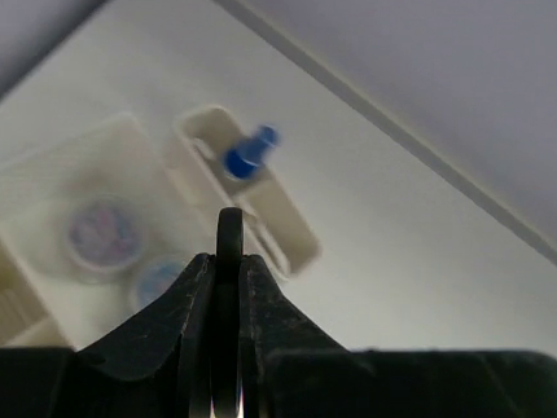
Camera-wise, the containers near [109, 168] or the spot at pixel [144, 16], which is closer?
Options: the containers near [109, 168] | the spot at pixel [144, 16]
the containers near [109, 168]
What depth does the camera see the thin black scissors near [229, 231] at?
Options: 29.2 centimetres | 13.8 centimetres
13.8 centimetres
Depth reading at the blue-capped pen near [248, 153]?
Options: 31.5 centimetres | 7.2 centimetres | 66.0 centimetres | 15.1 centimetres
31.5 centimetres
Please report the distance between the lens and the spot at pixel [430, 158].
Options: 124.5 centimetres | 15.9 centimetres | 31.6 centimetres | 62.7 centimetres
62.7 centimetres
